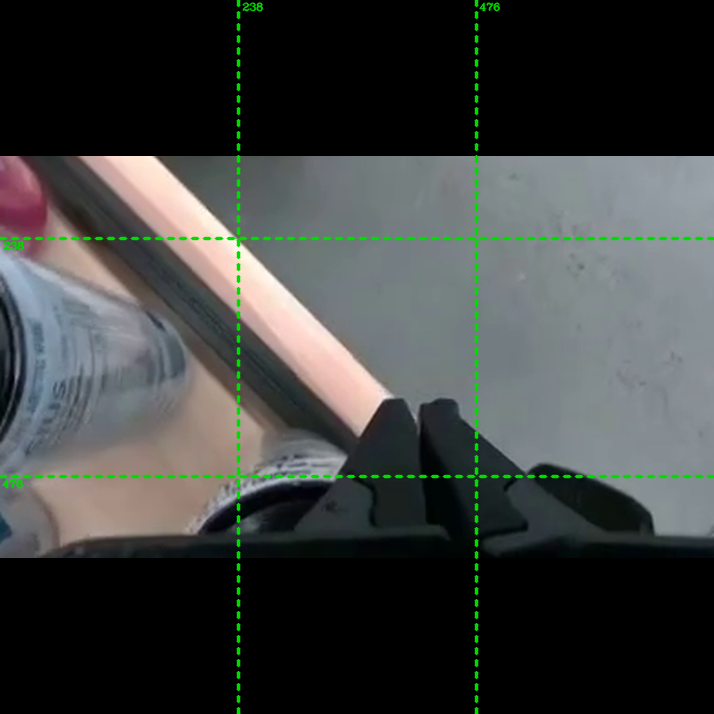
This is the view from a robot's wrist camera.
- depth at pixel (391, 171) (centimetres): 114.7
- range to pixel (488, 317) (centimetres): 114.4
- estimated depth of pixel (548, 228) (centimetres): 116.3
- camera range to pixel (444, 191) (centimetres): 115.3
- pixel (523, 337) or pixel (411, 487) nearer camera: pixel (411, 487)
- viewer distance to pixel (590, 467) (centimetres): 113.8
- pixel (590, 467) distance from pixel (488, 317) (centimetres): 34.9
